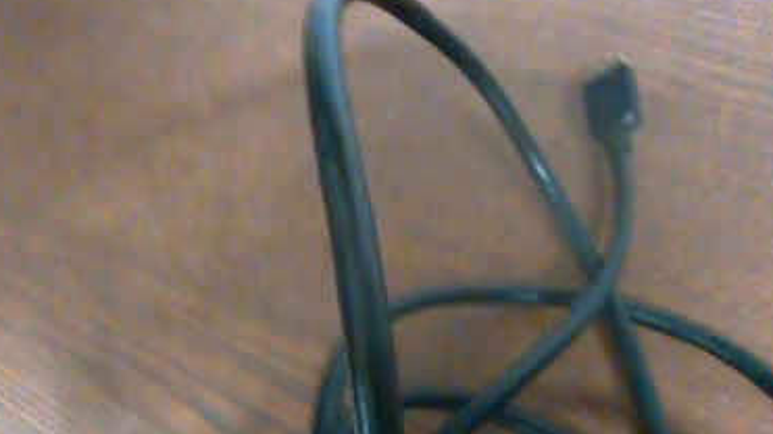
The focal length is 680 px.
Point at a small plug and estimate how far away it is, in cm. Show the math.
Location: (609, 88)
Opposite edges: (587, 104), (638, 95)
Apparent span = √((638 - 587)² + (104 - 95)²) = 52 px
True span ≈ 1.7 cm
Distance = focal length · true span / apparent span = 680 · 1.7 / 52 = 22.2 cm
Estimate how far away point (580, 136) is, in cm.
22.2
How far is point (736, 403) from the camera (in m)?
0.173
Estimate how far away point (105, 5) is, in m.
0.324
